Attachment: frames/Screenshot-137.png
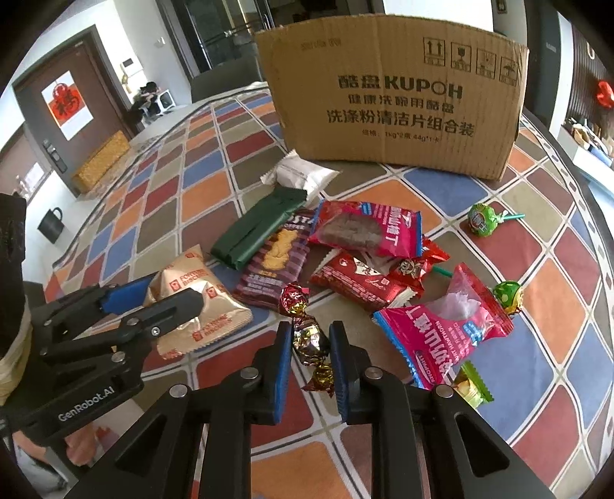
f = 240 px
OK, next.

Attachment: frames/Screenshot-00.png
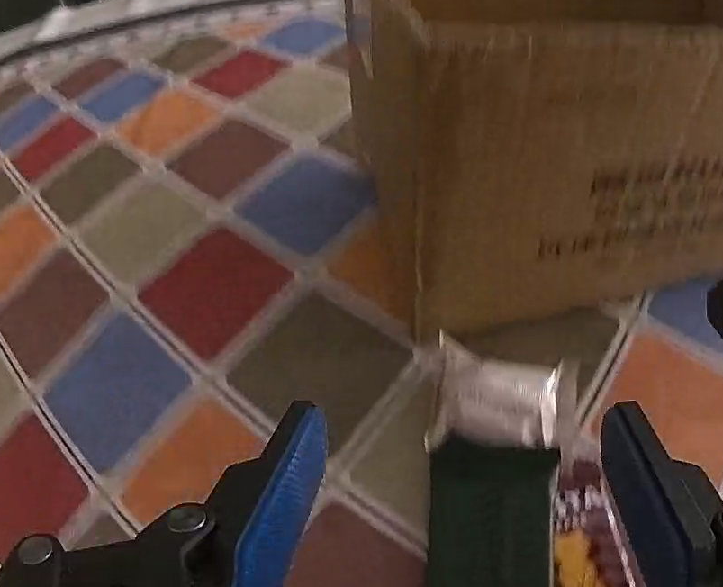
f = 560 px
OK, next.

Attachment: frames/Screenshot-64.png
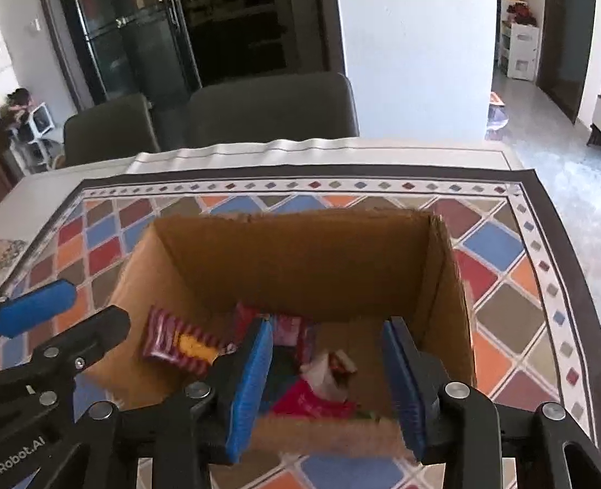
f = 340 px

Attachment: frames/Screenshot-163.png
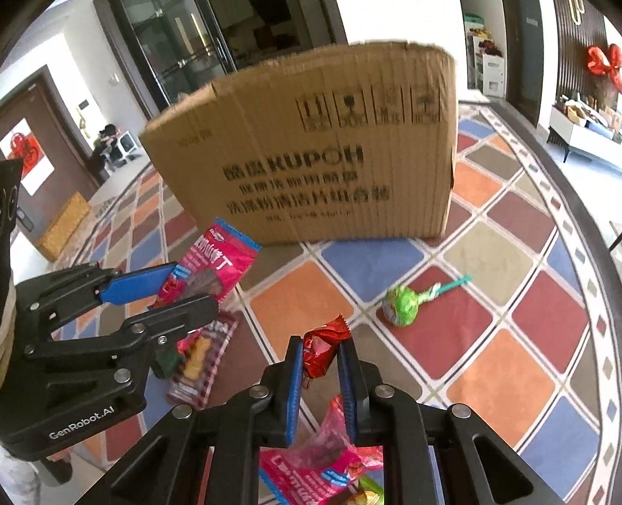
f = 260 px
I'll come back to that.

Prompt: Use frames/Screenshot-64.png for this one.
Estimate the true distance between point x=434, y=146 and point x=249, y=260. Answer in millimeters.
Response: 432 mm

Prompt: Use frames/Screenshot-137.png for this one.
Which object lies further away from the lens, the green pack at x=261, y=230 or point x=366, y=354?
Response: the green pack at x=261, y=230

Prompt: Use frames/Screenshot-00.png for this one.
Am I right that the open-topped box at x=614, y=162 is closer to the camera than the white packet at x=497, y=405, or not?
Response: yes

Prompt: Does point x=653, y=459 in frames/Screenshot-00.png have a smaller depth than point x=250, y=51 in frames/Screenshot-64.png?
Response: yes

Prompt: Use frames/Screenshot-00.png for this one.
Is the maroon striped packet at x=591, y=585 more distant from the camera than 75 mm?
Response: yes

